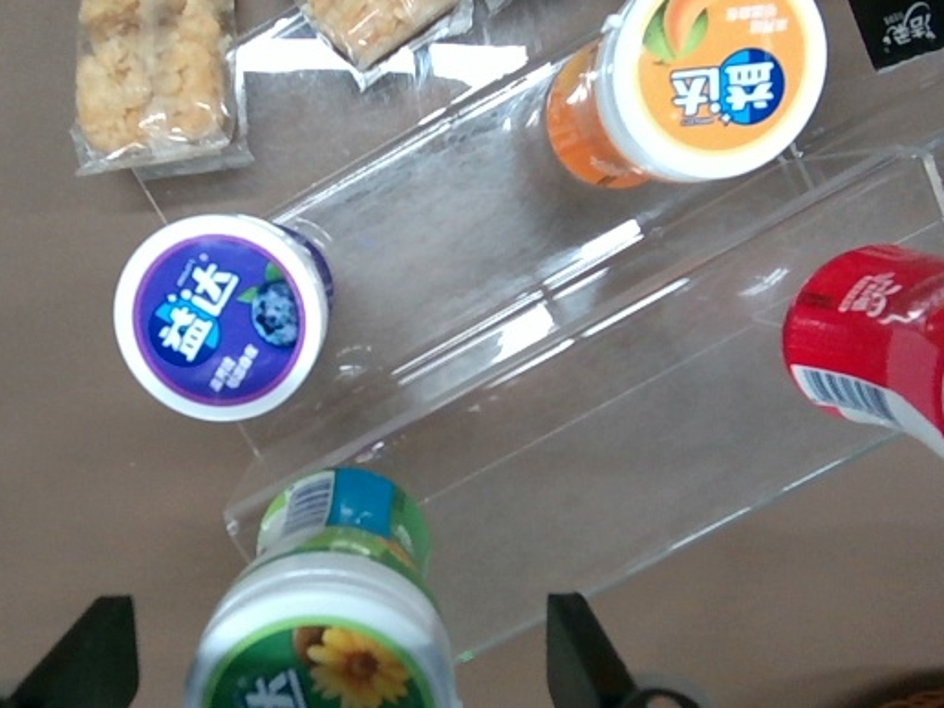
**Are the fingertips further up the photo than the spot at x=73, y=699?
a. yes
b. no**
a.

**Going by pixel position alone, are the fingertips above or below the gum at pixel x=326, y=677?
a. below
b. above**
b.

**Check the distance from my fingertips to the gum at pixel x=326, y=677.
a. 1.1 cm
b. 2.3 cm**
b.

